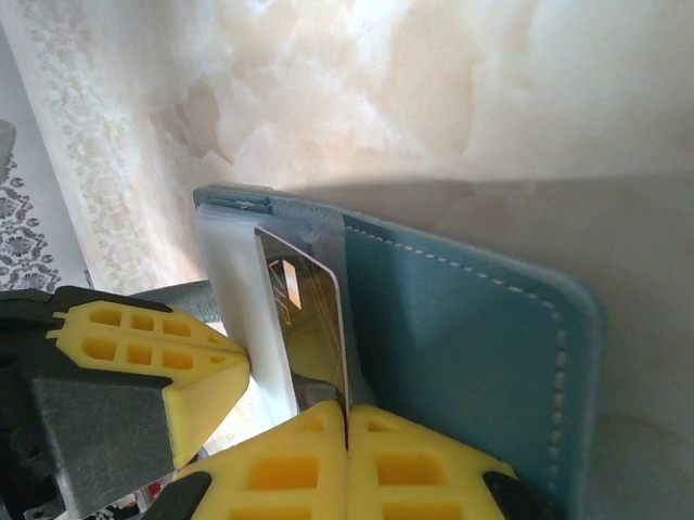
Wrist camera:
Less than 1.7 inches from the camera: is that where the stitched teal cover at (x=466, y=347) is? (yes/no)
No.
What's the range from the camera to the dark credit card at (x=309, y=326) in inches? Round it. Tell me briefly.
Its depth is about 4 inches.
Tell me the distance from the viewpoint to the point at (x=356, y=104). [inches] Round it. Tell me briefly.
Roughly 4 inches.
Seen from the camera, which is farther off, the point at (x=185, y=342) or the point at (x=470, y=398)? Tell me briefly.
The point at (x=185, y=342) is more distant.
